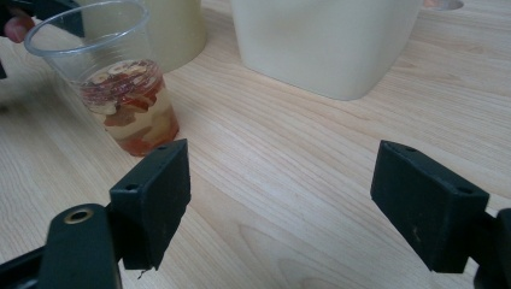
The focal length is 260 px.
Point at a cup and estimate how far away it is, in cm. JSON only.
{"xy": [127, 95], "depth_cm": 16.5}
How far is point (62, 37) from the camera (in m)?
0.169
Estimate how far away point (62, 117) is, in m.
0.252
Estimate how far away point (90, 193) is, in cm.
18.6
